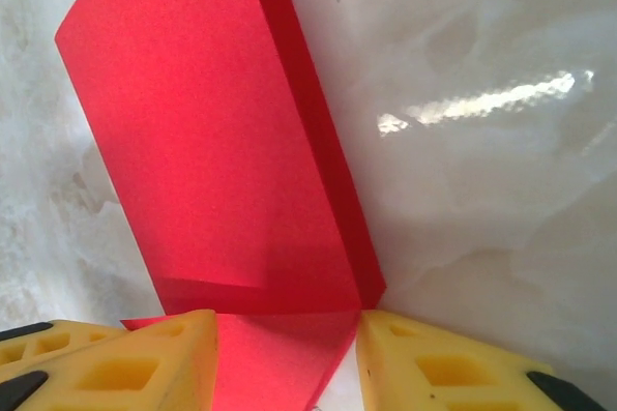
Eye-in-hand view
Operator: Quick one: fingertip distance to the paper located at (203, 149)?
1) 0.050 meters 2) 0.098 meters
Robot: 1
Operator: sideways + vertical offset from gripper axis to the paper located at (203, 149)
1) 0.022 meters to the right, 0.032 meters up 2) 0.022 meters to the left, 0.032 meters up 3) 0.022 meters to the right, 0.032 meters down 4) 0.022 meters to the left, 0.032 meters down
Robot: 2
